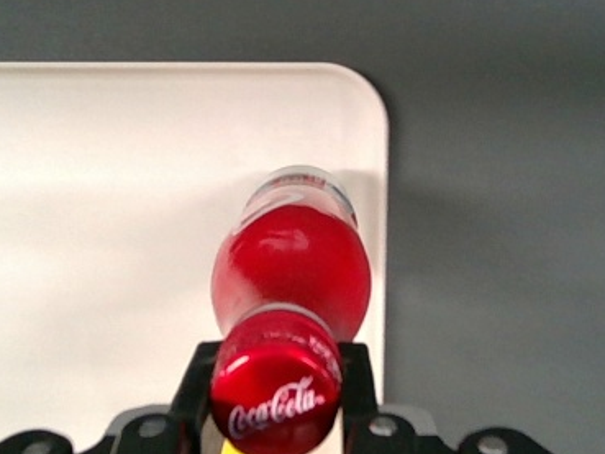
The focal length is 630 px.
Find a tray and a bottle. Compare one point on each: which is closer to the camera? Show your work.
Tray: at (2, 230), depth ≈ 34.9 cm
Bottle: at (291, 274), depth ≈ 16.7 cm
Compare the depths: 16.7 < 34.9
Answer: bottle
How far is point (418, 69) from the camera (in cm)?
33.4
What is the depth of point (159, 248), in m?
0.34
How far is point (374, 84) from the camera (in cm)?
33.6
